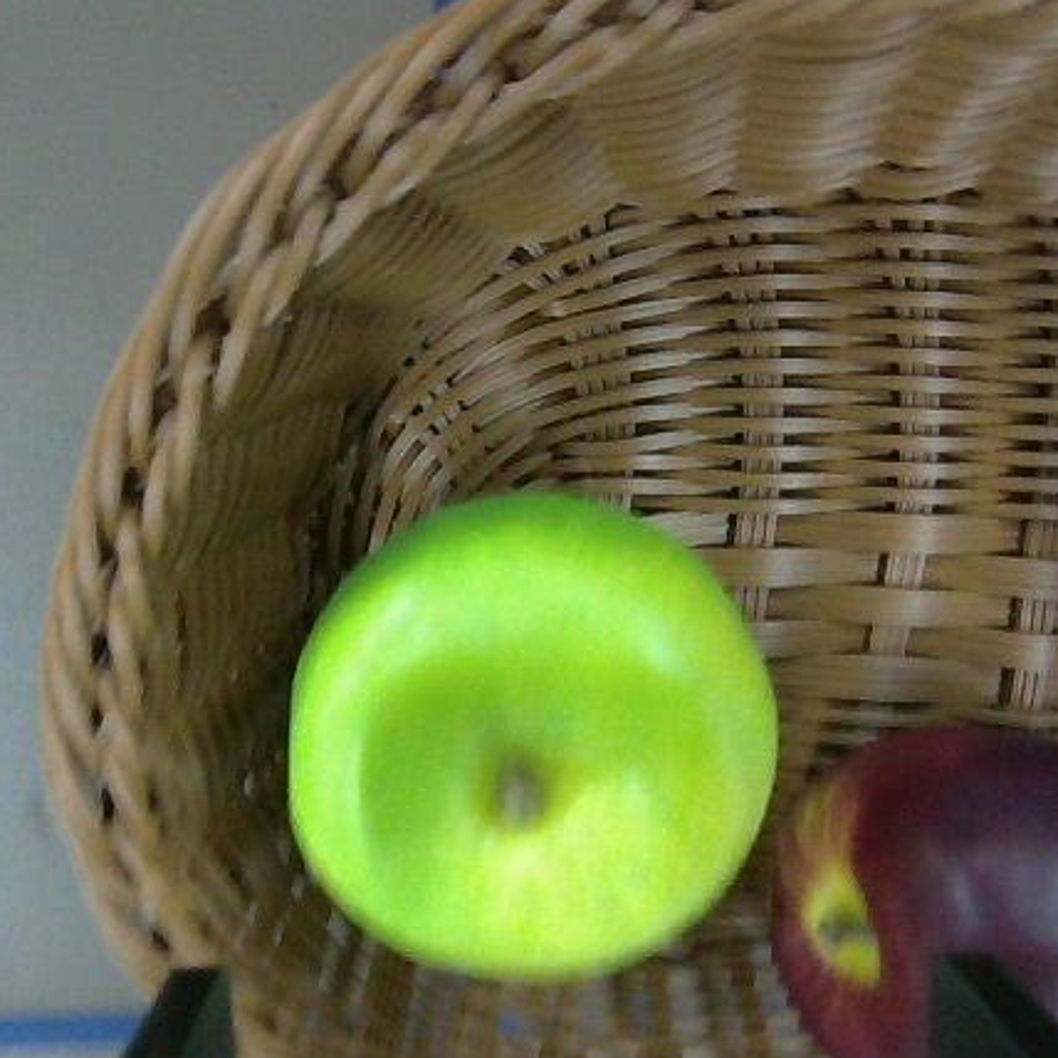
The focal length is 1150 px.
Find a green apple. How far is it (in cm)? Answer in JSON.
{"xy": [530, 745], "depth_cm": 18.4}
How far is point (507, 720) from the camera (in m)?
0.18
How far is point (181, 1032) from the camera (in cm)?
12.7
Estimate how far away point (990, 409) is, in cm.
24.2
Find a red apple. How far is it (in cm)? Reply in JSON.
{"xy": [1036, 854], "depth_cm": 20.7}
